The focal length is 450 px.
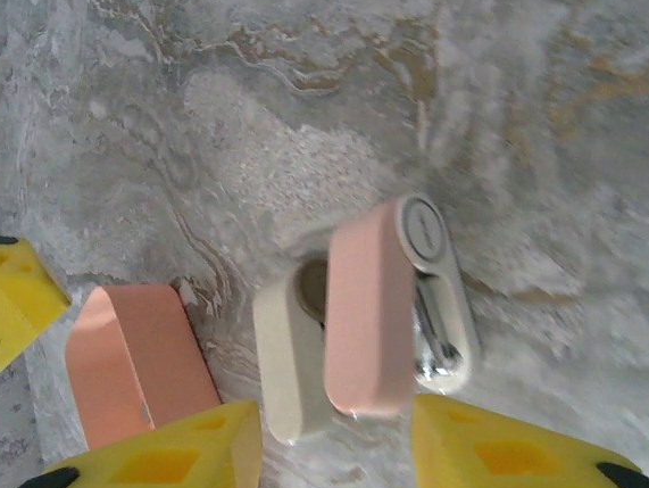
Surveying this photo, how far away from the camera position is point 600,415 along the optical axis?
0.401 ft

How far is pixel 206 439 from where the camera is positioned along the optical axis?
7.2 centimetres

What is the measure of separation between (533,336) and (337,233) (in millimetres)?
69

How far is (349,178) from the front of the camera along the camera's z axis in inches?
7.00

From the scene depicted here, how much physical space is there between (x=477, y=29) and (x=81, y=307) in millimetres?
437

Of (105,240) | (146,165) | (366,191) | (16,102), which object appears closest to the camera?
(366,191)

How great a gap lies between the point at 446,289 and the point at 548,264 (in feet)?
0.102

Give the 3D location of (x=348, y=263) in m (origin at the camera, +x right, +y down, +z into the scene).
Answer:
(0.007, 0.006, 0.136)

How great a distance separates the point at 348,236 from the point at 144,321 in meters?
0.170

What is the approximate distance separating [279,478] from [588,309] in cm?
18.3

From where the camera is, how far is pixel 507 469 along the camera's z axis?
0.072m

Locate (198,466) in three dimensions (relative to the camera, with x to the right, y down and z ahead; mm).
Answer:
(-19, 33, 65)

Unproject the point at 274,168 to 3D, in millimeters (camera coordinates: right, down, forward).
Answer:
(-23, -35, 210)

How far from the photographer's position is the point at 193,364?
26.6cm

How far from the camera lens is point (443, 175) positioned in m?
0.148

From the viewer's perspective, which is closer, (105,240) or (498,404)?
(498,404)

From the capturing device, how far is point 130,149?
1.042ft

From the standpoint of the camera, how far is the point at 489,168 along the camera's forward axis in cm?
13.7

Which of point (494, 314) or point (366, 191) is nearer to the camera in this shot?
point (494, 314)

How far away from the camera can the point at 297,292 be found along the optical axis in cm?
16.8

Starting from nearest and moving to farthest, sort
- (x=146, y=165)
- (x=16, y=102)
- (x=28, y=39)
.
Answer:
1. (x=146, y=165)
2. (x=28, y=39)
3. (x=16, y=102)

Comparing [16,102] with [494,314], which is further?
[16,102]

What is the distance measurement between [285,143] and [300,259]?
0.053 metres
